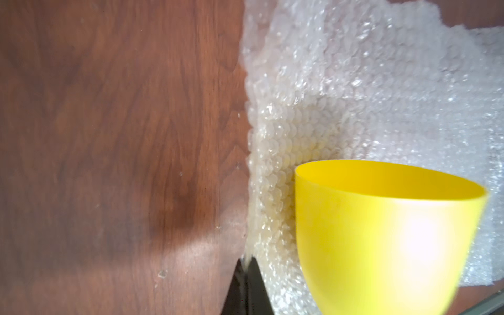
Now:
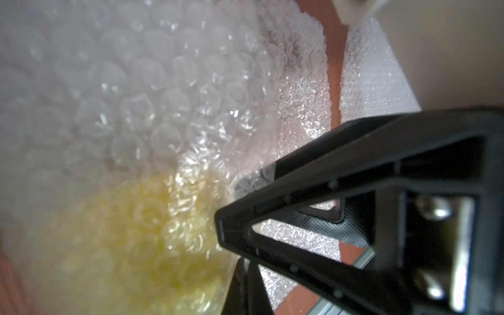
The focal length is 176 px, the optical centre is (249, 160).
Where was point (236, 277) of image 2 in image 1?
on the gripper
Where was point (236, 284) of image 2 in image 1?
on the gripper
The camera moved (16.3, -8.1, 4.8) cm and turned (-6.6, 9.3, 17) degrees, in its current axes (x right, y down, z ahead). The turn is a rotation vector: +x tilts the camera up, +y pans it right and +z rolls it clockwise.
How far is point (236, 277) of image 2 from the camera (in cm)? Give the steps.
Match in image 1: it moves with the camera, so can't triangulate
Depth by eye: about 7.7 cm
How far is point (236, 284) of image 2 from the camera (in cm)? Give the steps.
Match in image 1: it moves with the camera, so can't triangulate
Depth by eye: about 7.2 cm
